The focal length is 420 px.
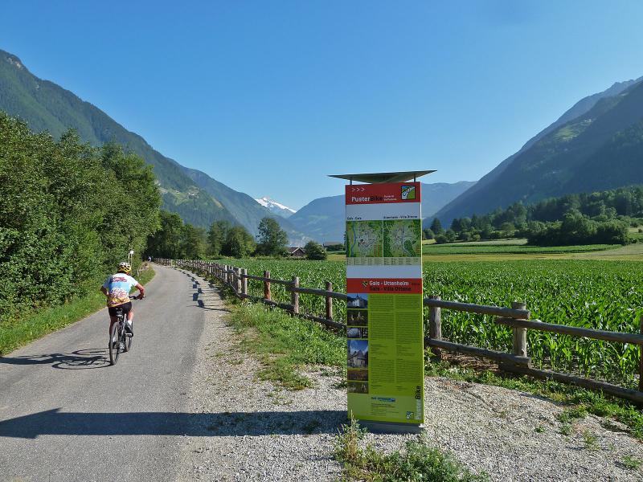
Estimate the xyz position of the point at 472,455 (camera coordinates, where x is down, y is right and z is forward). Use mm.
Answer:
(2189, 1534, 4270)

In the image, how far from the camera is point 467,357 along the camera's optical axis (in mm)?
9023

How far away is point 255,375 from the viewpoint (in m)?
7.32

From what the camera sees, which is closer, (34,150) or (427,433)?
(427,433)

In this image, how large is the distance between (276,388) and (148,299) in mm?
16667

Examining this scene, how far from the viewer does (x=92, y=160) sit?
30781 mm

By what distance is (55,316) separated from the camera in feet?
42.7

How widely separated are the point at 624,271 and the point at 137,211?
4179cm

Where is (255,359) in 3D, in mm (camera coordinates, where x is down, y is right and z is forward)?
(2381, -1316, 8422)

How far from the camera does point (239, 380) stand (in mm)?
7105

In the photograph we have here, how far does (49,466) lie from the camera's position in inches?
166

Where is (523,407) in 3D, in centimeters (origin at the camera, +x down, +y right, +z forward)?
(222, 269, 559)

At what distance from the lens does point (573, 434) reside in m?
4.77

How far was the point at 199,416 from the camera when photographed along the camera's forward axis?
5.48 m

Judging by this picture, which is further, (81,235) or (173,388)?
(81,235)

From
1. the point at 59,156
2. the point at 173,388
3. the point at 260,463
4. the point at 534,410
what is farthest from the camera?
the point at 59,156

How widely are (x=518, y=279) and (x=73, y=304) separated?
20.7 metres

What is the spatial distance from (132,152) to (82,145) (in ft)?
73.7

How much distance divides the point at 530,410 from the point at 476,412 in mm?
720

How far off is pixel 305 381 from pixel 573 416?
3743mm

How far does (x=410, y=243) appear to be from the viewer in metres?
4.98

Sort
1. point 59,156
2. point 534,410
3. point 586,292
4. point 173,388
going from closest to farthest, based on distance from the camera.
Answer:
point 534,410 → point 173,388 → point 586,292 → point 59,156

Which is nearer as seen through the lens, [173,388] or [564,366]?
[173,388]
